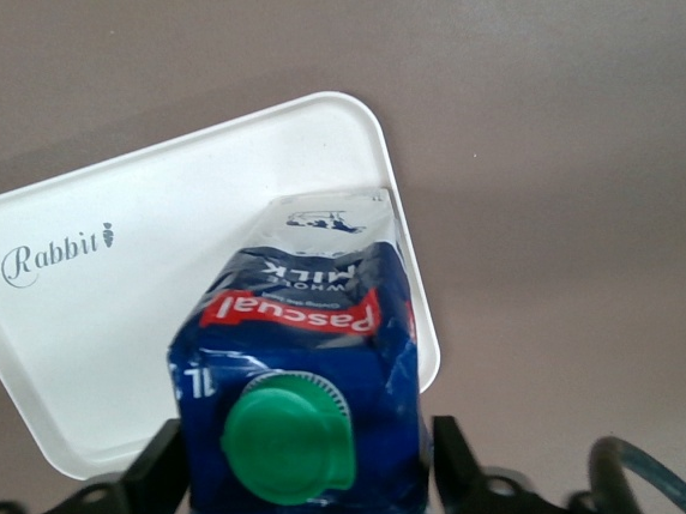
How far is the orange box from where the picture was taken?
not in the image

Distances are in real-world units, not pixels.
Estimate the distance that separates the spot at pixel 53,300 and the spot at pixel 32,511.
18.2 centimetres

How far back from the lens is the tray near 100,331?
32.5 centimetres

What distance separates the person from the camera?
person not visible

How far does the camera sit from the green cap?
11.9 centimetres

